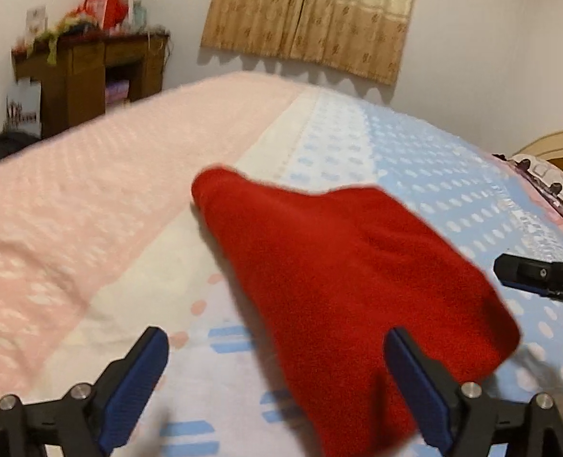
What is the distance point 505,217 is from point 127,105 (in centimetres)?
224.7

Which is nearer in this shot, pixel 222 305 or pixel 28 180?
pixel 222 305

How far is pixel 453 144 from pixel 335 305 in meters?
1.166

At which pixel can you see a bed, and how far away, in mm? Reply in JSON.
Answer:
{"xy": [43, 220], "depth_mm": 204}

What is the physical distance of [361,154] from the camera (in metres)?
0.541

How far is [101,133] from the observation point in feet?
1.282

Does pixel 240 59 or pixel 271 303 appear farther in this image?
pixel 240 59

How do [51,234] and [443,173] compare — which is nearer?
[51,234]

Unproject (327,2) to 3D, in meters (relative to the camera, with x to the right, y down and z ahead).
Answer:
(0.340, -1.627, 1.617)

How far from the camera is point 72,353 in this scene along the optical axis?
0.122m

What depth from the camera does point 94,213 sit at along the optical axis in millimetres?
230

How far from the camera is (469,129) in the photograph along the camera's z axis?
1.957m

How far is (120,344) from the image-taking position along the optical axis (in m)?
0.138

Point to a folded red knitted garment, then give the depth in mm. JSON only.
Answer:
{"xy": [344, 296], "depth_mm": 145}

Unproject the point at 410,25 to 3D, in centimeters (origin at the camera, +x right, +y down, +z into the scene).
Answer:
(97.1, -154.3, 165.2)

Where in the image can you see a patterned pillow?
(556,186)

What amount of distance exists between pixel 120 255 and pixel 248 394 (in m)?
0.139

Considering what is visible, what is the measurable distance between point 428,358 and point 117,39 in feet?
6.858

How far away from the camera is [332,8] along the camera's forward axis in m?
1.651

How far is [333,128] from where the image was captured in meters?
0.653
